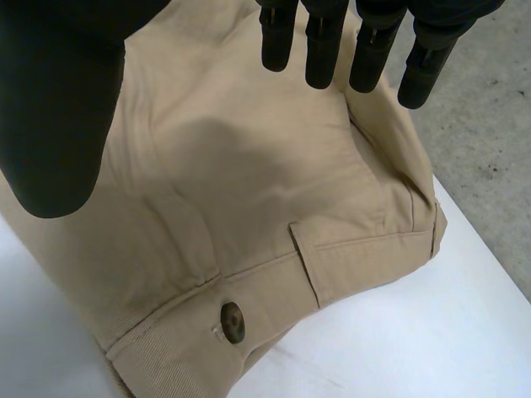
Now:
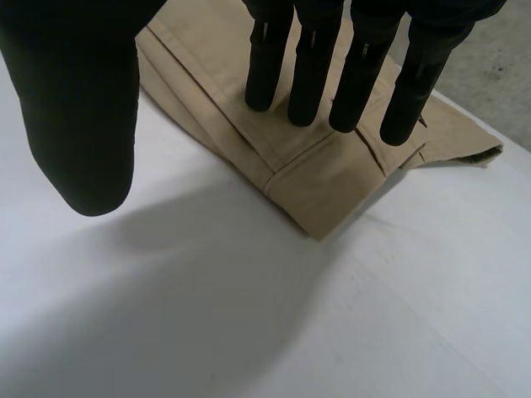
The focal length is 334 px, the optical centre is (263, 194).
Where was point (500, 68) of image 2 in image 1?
[495, 169]
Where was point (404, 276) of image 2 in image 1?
out of view
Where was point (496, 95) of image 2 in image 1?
[483, 193]
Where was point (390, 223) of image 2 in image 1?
[294, 355]
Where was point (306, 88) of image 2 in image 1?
moved
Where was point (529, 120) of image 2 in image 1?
[507, 229]
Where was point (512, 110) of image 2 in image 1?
[494, 213]
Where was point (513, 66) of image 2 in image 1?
[508, 171]
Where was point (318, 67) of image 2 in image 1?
moved
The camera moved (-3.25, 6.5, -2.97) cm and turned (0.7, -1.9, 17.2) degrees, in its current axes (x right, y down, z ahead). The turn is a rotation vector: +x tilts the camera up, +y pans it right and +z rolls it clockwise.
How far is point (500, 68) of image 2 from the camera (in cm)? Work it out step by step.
Same point in image 1: (495, 169)
Lens distortion: small
Corrected for the turn = (495, 169) rotated by (-0.7, 1.9, -17.2) degrees = (493, 102)
Disparity in y = 102 - 68 = 34 px
Pixels from centre = 102 - 194 = -92 px
Depth = (focal length × move down - pixels from centre × move ahead) / disparity = (334 × 6.5 - (-92) × (-2.97)) / 34 = (2171 - 273.24) / 34 = 1897.76 / 34 = 55.8 cm
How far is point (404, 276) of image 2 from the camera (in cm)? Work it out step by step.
Same point in image 1: out of view, so can't triangulate
Depth by eye ≈ 18.5 cm
